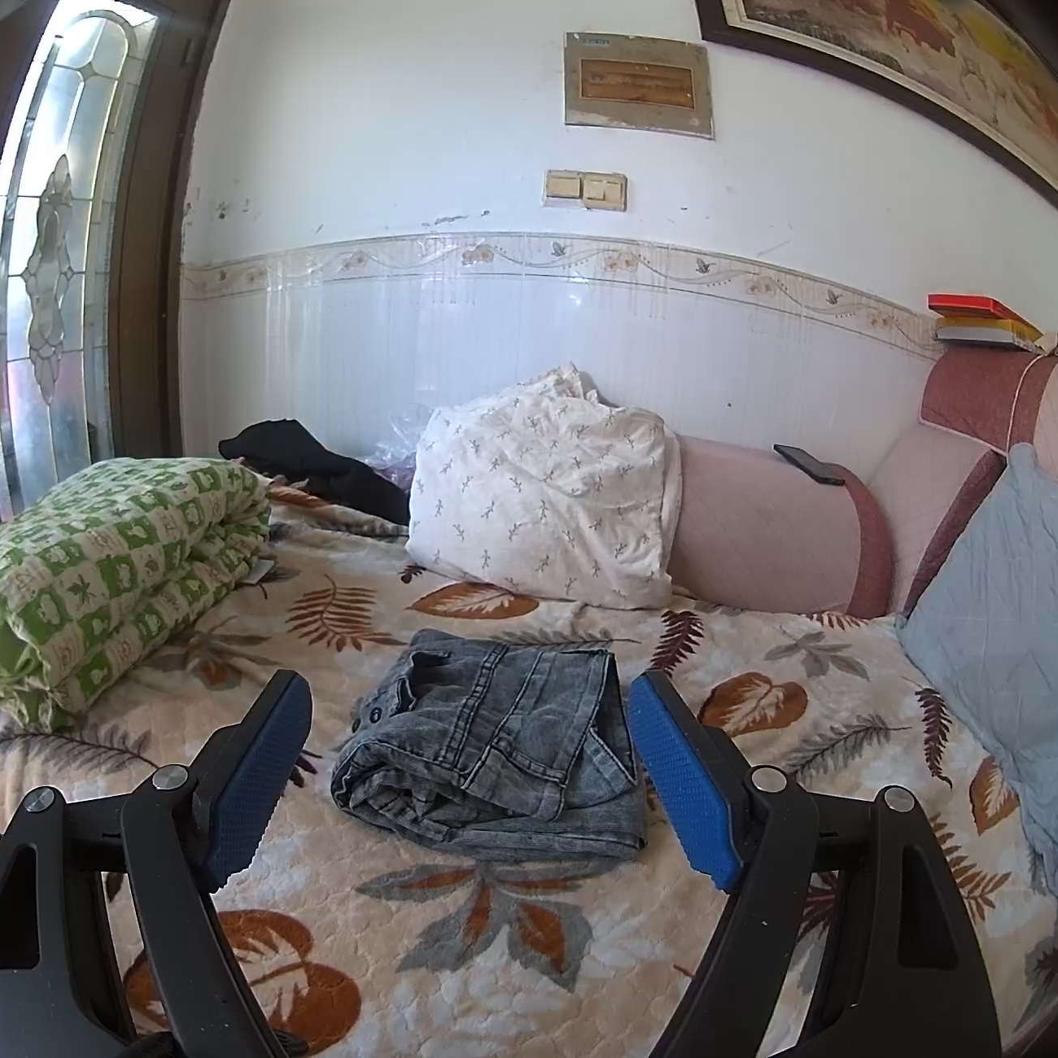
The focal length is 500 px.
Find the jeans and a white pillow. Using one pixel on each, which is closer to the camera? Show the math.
Jeans: at (488, 751), depth ≈ 32.7 cm
White pillow: at (542, 487), depth ≈ 66.8 cm
Depths: 32.7 < 66.8
Closer to the camera: jeans
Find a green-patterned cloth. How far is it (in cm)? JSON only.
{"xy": [67, 592], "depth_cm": 31.7}
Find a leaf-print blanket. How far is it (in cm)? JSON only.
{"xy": [370, 942], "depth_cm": 22.2}
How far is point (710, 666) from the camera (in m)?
0.518
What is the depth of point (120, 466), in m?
0.567
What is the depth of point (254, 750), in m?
0.083
